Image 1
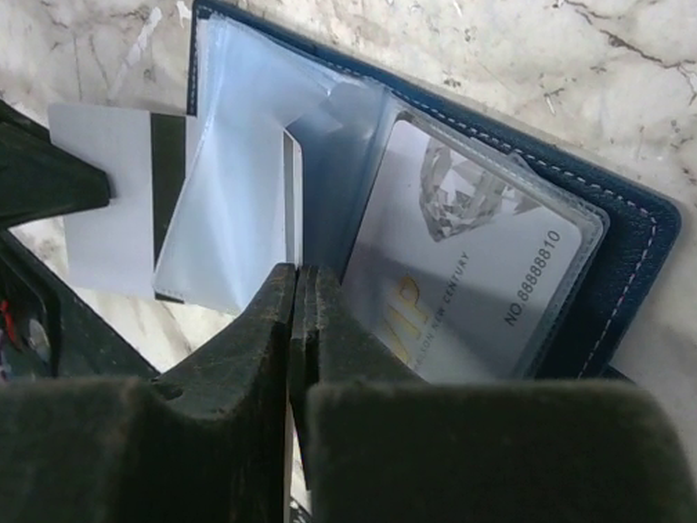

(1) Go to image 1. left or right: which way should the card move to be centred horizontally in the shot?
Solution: left
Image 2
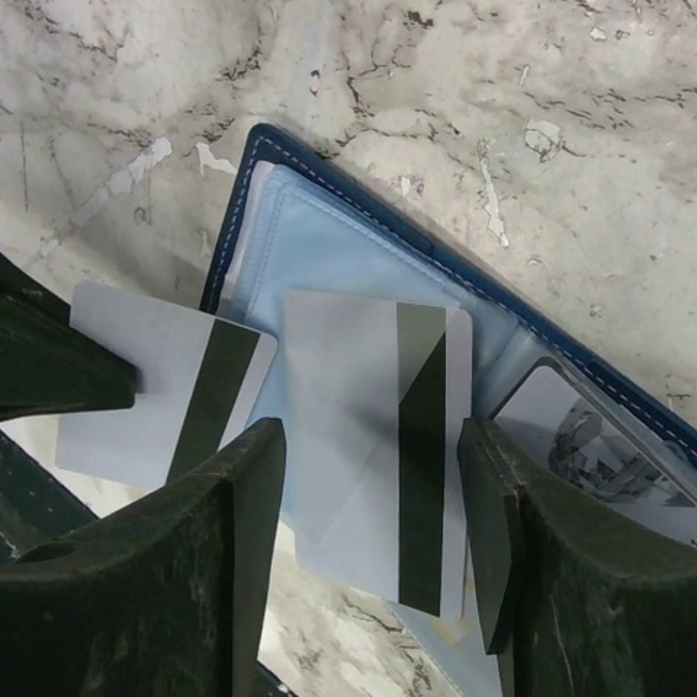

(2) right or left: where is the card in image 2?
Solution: left
